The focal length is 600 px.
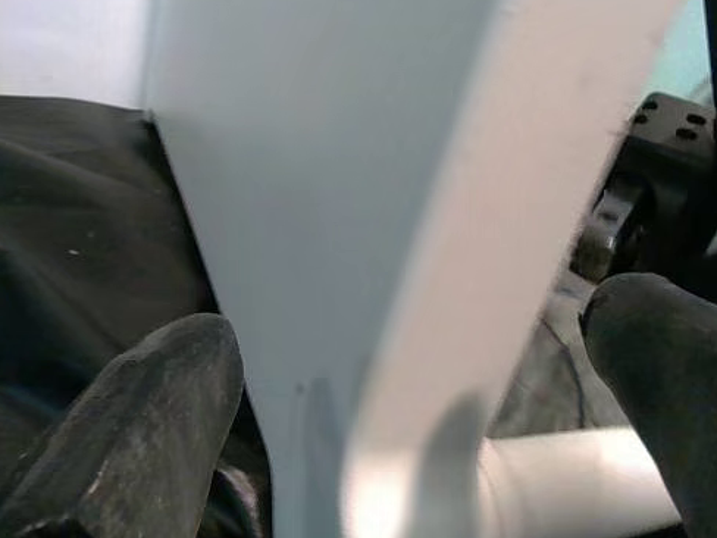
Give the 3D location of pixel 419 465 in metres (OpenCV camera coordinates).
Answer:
(0.013, 0.043, 0.130)

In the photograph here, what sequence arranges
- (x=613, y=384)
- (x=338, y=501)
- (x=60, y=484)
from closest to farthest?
(x=60, y=484)
(x=613, y=384)
(x=338, y=501)

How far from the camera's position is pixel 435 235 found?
0.114 metres

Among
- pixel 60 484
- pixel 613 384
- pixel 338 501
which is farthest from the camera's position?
pixel 338 501

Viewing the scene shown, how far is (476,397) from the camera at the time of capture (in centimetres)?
12.5

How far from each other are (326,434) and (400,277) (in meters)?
0.049

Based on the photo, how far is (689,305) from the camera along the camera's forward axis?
0.267 ft

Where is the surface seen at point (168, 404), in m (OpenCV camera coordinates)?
(-0.023, 0.017, 0.073)

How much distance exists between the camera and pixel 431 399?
0.412 feet

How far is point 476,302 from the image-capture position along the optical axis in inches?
4.75

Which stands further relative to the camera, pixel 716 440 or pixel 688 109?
pixel 688 109

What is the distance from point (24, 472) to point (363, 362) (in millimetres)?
79

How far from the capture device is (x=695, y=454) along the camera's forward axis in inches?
2.98

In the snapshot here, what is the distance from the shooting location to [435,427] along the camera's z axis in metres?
0.127

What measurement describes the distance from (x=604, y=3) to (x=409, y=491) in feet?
0.339

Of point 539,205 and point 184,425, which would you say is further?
point 539,205

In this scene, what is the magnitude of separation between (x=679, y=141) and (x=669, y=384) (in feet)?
0.347

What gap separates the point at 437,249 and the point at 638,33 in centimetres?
5.1

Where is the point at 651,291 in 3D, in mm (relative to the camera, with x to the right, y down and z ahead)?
(44, 3, 89)

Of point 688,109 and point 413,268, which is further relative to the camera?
point 688,109

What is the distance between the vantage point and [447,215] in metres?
0.111

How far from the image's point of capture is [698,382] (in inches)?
2.97

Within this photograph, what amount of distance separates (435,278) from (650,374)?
0.044m
